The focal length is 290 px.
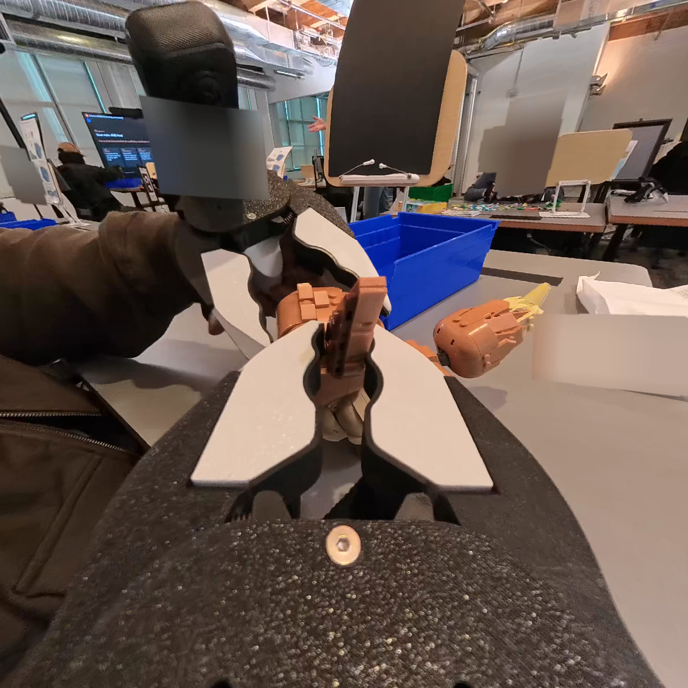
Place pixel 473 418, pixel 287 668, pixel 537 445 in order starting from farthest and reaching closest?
pixel 537 445 > pixel 473 418 > pixel 287 668

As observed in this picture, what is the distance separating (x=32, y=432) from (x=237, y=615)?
39.8 cm

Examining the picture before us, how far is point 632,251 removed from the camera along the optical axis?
3.193 meters

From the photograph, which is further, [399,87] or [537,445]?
[399,87]

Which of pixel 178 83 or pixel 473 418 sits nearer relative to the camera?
pixel 473 418

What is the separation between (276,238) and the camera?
0.697ft

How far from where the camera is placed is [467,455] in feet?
0.229

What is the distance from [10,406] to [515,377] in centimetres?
52.6

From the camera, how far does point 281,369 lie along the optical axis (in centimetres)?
9.6

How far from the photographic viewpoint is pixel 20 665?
21.7 cm

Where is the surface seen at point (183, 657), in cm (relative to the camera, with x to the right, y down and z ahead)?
(-2.1, 4.2, 3.8)

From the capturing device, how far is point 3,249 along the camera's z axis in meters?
0.270

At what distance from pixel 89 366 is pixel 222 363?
0.566 feet

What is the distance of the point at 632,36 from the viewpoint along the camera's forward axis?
468.8cm

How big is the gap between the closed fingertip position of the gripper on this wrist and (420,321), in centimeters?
29.6

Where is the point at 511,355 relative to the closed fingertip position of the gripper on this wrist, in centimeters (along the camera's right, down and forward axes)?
(19.7, 2.2, 19.3)

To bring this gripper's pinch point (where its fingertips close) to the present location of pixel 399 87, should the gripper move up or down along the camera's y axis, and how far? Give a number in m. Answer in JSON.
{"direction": "up", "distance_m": 0.553}

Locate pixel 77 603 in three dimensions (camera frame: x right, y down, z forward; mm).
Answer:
(-42, 41, 45)

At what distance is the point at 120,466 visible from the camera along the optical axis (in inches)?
12.57

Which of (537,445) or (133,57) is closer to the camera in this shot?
(133,57)

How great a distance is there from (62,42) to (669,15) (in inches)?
363.69

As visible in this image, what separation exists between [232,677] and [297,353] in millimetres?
78

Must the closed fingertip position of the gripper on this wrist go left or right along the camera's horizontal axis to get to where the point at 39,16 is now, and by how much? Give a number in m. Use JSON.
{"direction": "left", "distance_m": 3.758}

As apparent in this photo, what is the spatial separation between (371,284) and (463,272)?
447mm

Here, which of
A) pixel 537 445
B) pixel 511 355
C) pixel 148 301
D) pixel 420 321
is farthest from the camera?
pixel 420 321

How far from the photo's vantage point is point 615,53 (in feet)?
15.947

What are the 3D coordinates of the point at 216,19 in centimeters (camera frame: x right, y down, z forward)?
(-5.7, -14.4, 12.8)
